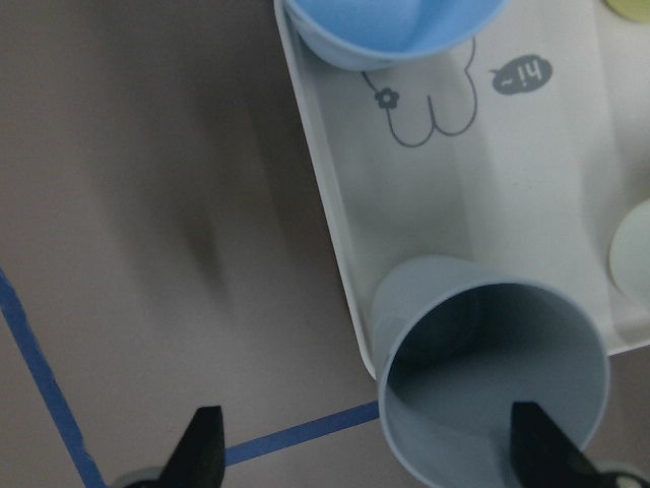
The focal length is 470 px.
Q: From this vantage point, how far off is the spot at pixel (411, 190)? [cm] Digits only.
A: 22.1
Q: Any idea how far the spot at pixel (419, 169) is from the spot at pixel (411, 190)? [cm] Digits only.
A: 1.1
Q: What's the range from the camera to the spot at pixel (257, 252)? [cm] Digits only.
A: 22.2
Q: Let me know whether the spot at pixel (105, 285) is farther from the camera than 30 centimetres. Yes or no?
A: no
